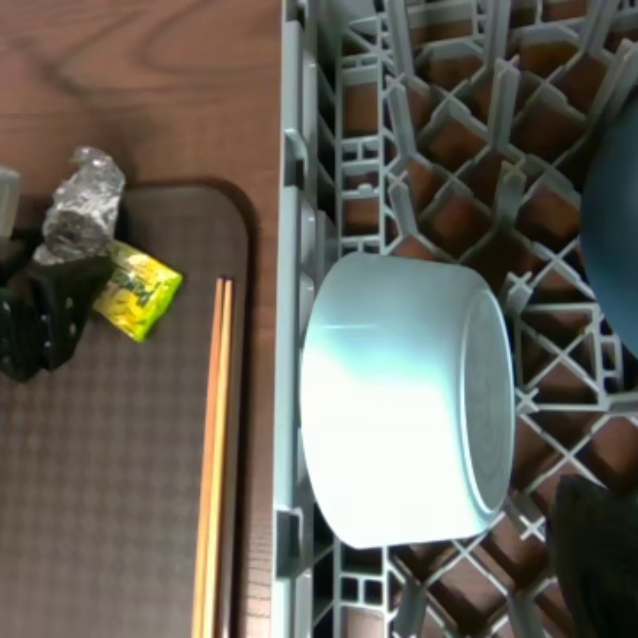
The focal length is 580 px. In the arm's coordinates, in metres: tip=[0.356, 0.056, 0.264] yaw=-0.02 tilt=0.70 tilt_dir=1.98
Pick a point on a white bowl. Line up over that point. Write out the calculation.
White bowl: at (408, 422)
Spot straight below the gripper: (357, 482)
Error right in the picture ~ 0.018 m
Error up in the picture ~ 0.018 m
Picture right, in the arm's axes = (cos(yaw), sin(yaw)) = (cos(-0.02), sin(-0.02)) = (1.000, -0.020)
Picture up, in the arm's axes = (-sin(yaw), cos(yaw)) = (0.020, 1.000)
Move = error right * picture right + error up * picture up = 0.018 * (1.000, -0.020) + 0.018 * (0.020, 1.000) = (0.018, 0.018) m
New position = tip + move = (0.356, 0.056) + (0.018, 0.018) = (0.374, 0.074) m
Distance to move = sqrt(0.018**2 + 0.018**2) = 0.025 m
Already lined up (within 0.02 m)? 0.025 >= 0.02, so no
